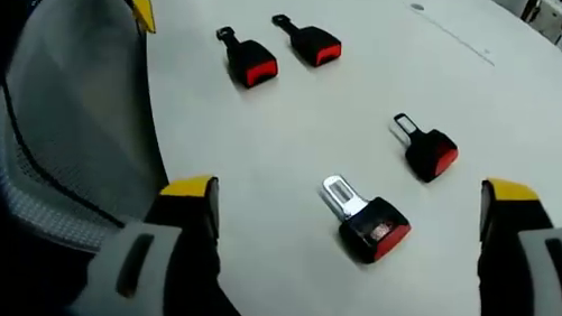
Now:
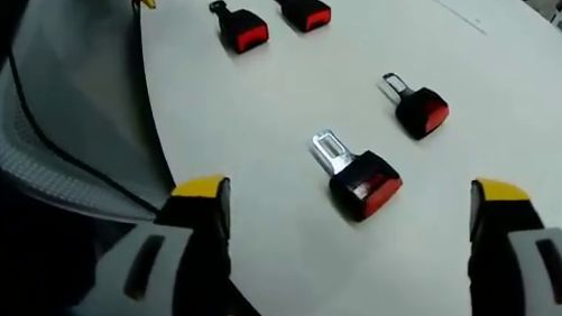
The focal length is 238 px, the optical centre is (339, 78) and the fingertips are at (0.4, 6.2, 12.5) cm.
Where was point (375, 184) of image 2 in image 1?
[384, 230]
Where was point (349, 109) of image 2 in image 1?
[359, 151]
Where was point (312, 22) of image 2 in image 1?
[322, 57]
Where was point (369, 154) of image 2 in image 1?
[379, 200]
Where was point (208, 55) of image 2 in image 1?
[214, 88]
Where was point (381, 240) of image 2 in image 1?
[389, 280]
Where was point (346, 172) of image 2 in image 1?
[356, 218]
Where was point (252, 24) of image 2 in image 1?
[261, 57]
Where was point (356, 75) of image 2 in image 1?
[366, 115]
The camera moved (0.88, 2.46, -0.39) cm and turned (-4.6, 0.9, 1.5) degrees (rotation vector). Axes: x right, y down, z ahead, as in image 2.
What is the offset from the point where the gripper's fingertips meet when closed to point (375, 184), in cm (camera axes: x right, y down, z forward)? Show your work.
Same point in image 1: (384, 230)
Lens distortion: too large to triangulate
Estimated depth ≈ 17.3 cm
Right of the camera ≈ 2.8 cm
Down from the camera ≈ 8.4 cm
From the fingertips = (right, down, depth) − fingertips = (2.8, 8.4, 17.3) − (0.4, 6.2, 12.5) = (2.4, 2.2, 4.8) cm
Between the fingers? no
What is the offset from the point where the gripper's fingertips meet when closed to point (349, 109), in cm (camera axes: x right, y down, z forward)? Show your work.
Same point in image 1: (359, 151)
Lens distortion: too large to triangulate
Estimated depth ≈ 25.4 cm
Right of the camera = (x − centre x) × depth / focal length = (349 − 339) × 25.4 / 238 = 1.1 cm
Down from the camera = (y − centre y) × depth / focal length = (109 − 78) × 25.4 / 238 = 3.3 cm
From the fingertips = (right, down, depth) − fingertips = (1.1, 3.3, 25.4) − (0.4, 6.2, 12.5) = (0.7, -2.9, 12.9) cm
Between the fingers? no
